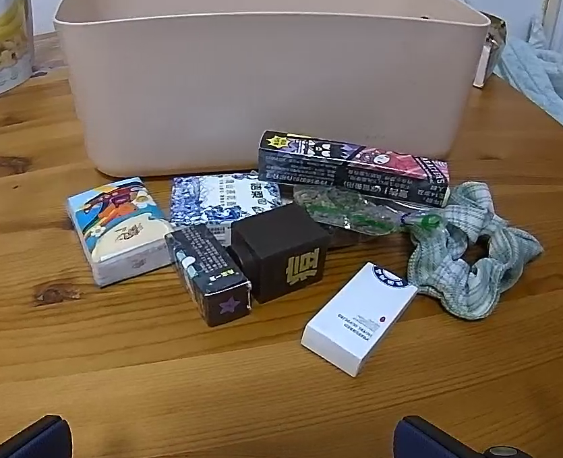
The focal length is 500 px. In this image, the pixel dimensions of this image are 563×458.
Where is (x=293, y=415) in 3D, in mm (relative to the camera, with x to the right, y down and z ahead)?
(6, 79, 206)

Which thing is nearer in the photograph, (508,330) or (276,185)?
(508,330)

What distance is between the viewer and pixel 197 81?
0.287m

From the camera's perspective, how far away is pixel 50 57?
1.825ft

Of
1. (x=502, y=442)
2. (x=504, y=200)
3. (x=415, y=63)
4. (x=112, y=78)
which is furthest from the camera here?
(x=504, y=200)

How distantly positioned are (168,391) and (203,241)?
80mm

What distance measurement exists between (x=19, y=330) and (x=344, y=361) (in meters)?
0.164

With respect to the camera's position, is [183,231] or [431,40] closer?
[183,231]

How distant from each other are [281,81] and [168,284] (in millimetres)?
138

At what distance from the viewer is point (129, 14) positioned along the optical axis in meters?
0.421

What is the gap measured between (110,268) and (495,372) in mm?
205

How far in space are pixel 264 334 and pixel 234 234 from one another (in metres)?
0.054

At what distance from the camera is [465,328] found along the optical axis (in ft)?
0.825

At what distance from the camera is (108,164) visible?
321mm

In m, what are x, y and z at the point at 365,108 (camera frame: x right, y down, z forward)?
(0.056, -0.079, 0.322)

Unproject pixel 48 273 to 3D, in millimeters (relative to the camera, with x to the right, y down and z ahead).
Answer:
(-131, 23, 262)

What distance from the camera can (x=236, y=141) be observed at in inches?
12.65

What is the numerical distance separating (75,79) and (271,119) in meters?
0.125

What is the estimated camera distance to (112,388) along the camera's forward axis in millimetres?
209

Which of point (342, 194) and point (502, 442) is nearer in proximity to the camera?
point (502, 442)

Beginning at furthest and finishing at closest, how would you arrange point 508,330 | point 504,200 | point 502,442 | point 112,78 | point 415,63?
point 504,200, point 415,63, point 112,78, point 508,330, point 502,442

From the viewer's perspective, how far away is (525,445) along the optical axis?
0.197 m

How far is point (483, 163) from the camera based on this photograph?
15.44 inches
